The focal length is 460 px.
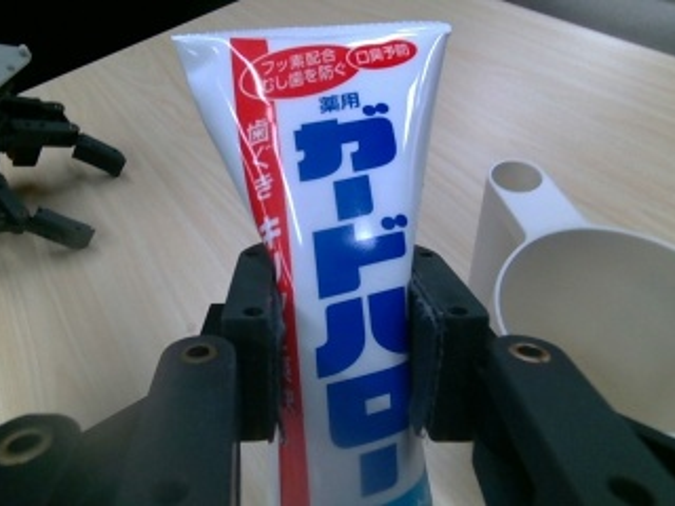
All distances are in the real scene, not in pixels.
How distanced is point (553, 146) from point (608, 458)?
0.346m

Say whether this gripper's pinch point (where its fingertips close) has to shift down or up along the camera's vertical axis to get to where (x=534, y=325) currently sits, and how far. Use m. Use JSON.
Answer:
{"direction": "down", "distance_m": 0.022}

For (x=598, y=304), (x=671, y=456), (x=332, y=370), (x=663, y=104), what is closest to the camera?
(x=671, y=456)

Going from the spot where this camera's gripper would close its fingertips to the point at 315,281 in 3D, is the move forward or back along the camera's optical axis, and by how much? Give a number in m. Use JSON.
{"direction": "back", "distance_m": 0.027}

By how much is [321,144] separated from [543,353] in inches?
1.98

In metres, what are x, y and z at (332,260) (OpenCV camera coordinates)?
(-0.001, 0.001, 0.086)

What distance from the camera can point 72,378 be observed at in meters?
0.258

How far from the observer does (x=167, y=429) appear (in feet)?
0.175

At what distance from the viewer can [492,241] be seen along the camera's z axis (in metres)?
0.211

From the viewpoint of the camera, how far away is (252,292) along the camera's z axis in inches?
3.25

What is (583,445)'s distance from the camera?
0.055 m

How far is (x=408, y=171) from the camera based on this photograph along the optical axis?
0.285ft

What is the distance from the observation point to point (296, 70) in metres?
0.081

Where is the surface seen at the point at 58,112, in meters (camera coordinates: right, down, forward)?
(-0.223, -0.112, 0.344)

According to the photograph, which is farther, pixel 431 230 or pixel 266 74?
pixel 431 230

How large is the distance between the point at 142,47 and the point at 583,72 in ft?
1.538

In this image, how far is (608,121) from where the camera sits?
0.371 meters

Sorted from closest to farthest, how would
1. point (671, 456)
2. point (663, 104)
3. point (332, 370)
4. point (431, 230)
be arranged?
point (671, 456) → point (332, 370) → point (431, 230) → point (663, 104)

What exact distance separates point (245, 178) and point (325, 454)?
5.6 centimetres

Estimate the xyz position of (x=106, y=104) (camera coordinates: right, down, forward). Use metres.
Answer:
(-0.240, -0.155, 0.454)

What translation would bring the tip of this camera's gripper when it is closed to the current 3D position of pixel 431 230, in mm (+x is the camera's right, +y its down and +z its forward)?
(64, -23, 200)

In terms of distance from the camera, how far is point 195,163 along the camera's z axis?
37.9 cm

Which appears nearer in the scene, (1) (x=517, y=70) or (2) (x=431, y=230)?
(2) (x=431, y=230)

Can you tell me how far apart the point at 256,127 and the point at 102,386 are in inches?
9.21

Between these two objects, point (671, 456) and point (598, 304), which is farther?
point (598, 304)

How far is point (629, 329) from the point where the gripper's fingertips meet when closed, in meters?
0.140
